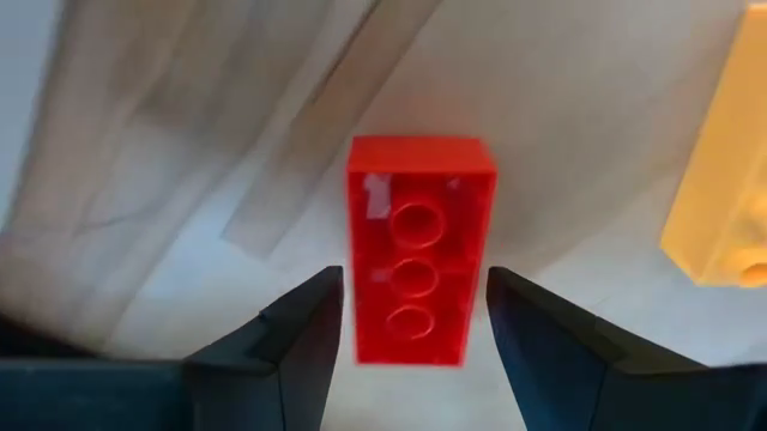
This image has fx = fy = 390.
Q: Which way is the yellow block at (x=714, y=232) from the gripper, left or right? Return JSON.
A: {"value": "right"}
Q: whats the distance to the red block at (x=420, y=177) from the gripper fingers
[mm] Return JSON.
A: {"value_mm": 36}
